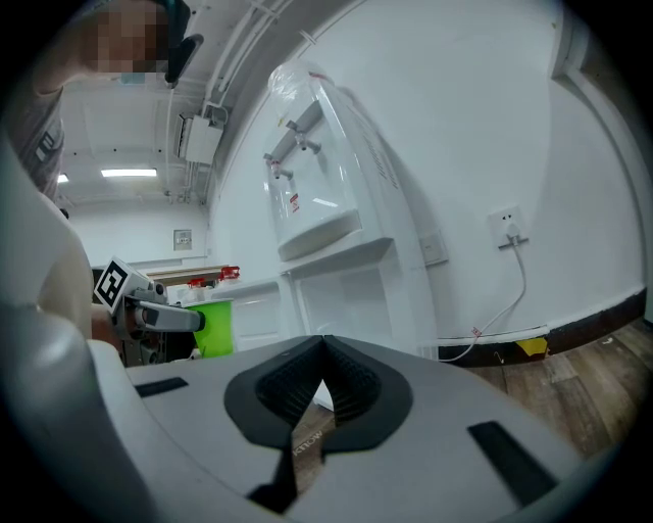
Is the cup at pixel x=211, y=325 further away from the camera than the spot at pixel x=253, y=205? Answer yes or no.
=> no
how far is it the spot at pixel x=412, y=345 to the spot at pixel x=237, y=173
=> Somewhere around 86.9 inches.
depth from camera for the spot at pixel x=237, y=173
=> Around 62.8 inches.
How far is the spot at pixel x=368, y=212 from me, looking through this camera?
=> 8.4 inches.
